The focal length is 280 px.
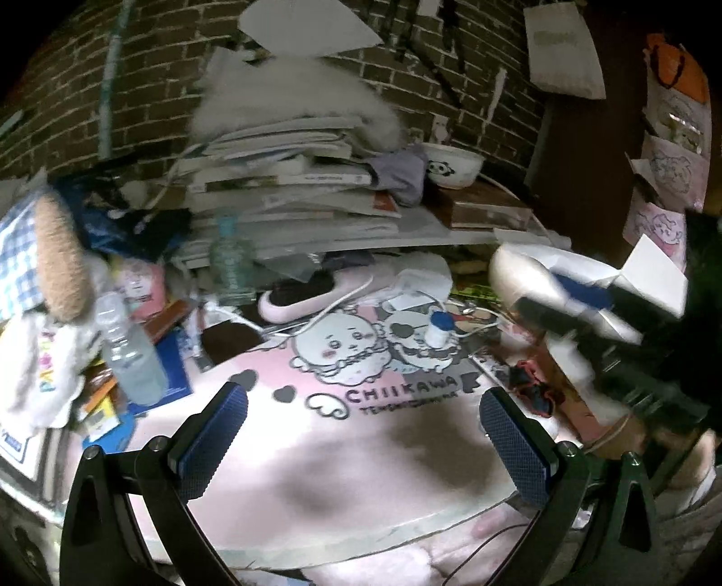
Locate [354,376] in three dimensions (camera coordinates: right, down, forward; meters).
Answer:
(-0.006, 0.069, 0.272)

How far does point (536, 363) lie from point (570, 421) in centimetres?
9.3

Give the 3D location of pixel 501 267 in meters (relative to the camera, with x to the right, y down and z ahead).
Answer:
(0.096, -0.027, 0.171)

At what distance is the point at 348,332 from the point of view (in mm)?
321

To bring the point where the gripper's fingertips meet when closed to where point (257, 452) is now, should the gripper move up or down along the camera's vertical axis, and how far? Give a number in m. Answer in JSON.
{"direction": "down", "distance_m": 0.082}

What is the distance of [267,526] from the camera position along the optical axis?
0.14 meters

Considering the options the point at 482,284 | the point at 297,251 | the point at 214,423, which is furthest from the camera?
the point at 482,284

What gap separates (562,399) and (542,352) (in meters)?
0.07

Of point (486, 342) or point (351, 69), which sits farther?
point (351, 69)

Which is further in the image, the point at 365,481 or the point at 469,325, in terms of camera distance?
the point at 469,325

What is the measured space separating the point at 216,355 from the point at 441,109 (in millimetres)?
715

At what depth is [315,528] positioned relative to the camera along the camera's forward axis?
15.1 cm

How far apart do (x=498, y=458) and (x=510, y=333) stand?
0.21m

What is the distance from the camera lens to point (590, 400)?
187mm

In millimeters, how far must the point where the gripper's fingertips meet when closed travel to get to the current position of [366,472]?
118

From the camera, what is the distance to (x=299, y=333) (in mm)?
303

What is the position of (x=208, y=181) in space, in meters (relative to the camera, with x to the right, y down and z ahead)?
(-0.213, -0.177, 0.319)

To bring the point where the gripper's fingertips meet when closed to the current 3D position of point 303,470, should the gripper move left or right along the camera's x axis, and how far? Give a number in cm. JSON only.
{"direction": "left", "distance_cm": 4.4}

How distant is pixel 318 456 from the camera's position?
0.20 metres

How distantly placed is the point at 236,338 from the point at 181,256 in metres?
0.13

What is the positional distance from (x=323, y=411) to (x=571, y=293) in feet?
0.75

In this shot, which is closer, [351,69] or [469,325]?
[469,325]

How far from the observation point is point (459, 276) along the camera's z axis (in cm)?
44.8

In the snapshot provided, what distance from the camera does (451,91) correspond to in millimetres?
518

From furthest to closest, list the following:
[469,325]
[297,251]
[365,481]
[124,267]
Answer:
[469,325] → [297,251] → [124,267] → [365,481]

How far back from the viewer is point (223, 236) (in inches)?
10.24

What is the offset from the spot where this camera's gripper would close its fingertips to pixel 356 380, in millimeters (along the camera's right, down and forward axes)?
(-3, 37, 139)
